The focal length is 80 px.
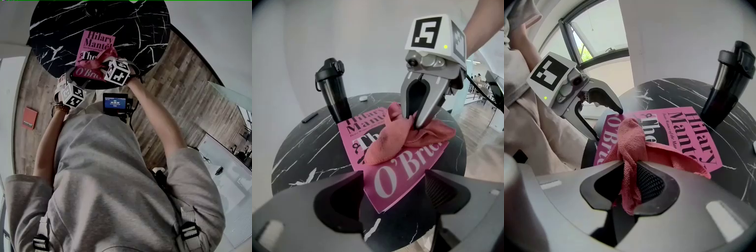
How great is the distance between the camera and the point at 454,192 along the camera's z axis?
0.029 metres

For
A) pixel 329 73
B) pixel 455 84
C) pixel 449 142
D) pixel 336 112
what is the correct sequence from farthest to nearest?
pixel 336 112 → pixel 329 73 → pixel 449 142 → pixel 455 84

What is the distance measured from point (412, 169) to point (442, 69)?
15.8cm

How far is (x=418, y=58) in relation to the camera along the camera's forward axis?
0.336ft

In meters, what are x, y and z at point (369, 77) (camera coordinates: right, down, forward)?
(-0.104, -0.506, 0.801)

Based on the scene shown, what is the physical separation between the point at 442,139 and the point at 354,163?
0.156 m

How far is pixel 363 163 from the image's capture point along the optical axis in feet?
0.401

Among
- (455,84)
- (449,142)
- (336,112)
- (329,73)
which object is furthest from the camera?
(336,112)

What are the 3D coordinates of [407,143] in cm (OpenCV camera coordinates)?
(4.8, 2.9, 12.8)

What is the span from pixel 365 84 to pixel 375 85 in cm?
11.1

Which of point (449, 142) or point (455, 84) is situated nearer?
point (455, 84)

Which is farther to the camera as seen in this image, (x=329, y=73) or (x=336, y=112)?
(x=336, y=112)

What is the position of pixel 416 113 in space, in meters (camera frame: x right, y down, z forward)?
(0.070, -0.025, 0.138)

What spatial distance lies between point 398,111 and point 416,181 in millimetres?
168

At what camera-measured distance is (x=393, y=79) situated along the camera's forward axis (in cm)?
86.4

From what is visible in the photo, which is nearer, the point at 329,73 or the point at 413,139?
the point at 413,139

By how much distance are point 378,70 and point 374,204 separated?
38.50 inches

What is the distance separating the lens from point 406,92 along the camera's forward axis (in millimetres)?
155

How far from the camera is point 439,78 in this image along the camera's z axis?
0.317 feet

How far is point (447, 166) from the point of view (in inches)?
4.09

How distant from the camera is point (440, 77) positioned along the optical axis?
0.311 ft

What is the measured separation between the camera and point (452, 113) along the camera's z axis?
1.421 m

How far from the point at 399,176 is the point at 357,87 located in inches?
35.77
